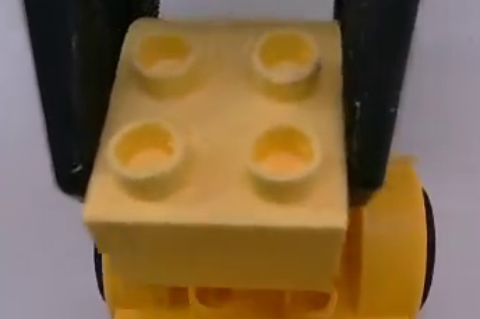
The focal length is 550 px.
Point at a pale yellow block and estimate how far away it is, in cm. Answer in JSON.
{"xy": [218, 183], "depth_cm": 6.8}
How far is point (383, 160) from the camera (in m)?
0.071
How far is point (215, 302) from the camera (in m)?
0.096
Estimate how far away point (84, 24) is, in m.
0.066
